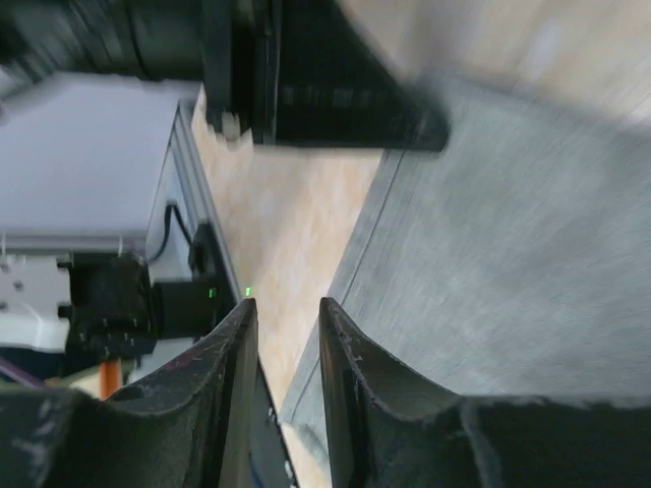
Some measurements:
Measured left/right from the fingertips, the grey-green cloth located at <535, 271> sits 0.095 metres to the right.
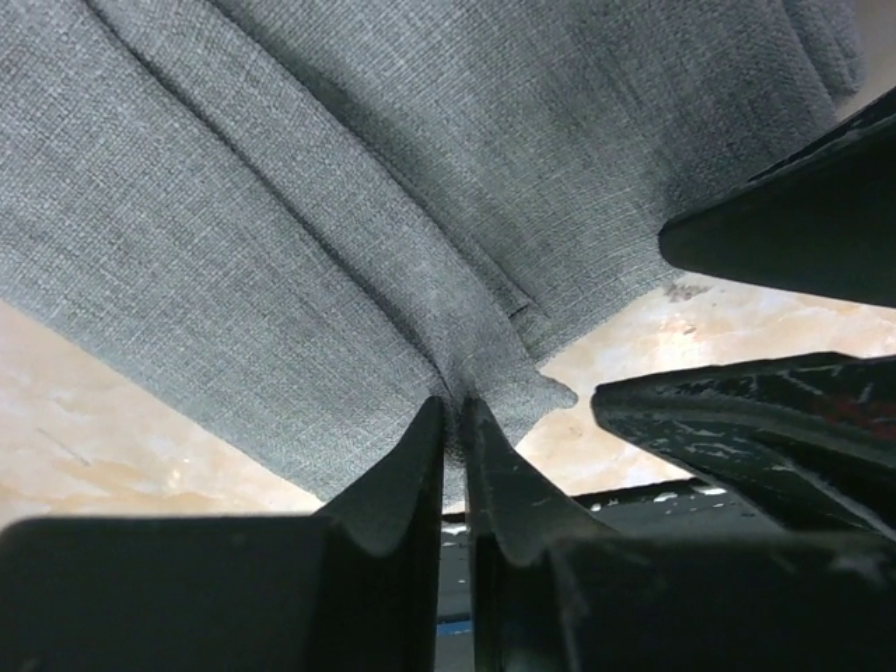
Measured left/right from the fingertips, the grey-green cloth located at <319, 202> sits 0.030 metres to the left.
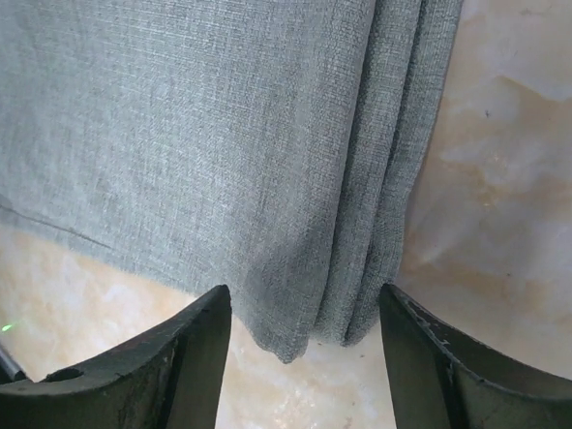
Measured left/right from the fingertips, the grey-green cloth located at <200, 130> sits 0.043 metres to the left.
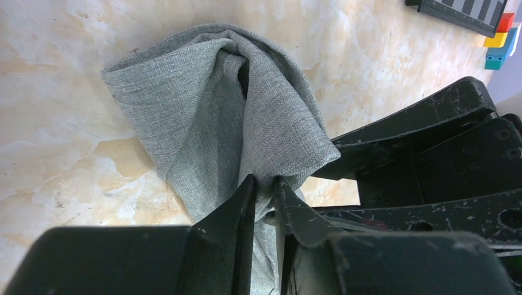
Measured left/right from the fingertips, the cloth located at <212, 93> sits 0.032 metres to the left.
